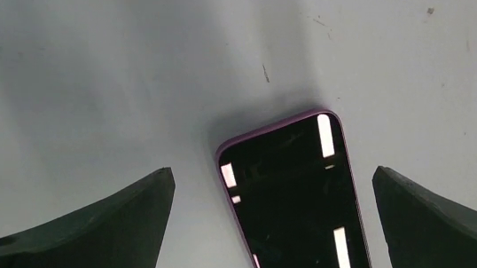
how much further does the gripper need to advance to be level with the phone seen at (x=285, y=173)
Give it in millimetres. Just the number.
21
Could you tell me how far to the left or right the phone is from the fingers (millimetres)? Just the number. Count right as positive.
7
